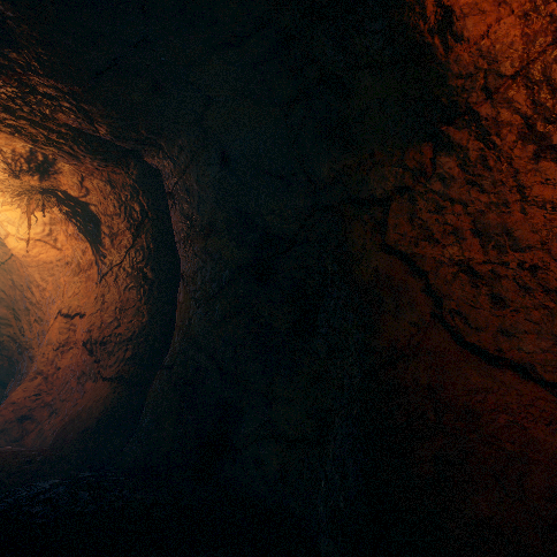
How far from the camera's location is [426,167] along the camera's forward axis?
344cm

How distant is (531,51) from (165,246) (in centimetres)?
517

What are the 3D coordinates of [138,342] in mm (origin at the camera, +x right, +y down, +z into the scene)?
(-2254, 1015, 5751)

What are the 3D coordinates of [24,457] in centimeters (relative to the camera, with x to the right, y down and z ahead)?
(-323, 226, 447)

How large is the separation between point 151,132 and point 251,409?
158 inches

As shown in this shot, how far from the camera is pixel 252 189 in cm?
499

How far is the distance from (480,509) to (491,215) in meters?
2.18

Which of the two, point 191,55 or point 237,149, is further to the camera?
point 237,149

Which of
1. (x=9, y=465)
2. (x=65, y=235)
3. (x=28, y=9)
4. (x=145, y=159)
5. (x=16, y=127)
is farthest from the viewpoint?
(x=65, y=235)

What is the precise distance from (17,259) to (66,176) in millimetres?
3514

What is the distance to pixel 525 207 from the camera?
3082 mm

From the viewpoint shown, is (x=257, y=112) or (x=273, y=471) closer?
(x=273, y=471)

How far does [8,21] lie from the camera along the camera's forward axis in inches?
138

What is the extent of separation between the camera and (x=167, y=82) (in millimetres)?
4631

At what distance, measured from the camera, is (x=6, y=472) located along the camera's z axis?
4.04 meters

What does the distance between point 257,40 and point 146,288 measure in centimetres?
398

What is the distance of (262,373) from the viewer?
14.1 ft

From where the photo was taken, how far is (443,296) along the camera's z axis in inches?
126

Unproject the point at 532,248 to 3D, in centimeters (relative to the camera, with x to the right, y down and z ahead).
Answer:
(195, -24, 303)

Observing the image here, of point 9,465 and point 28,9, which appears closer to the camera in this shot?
point 28,9

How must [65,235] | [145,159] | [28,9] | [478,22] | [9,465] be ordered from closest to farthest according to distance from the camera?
[478,22]
[28,9]
[9,465]
[145,159]
[65,235]

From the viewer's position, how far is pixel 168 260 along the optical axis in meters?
6.19

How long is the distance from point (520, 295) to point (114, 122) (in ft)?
16.6
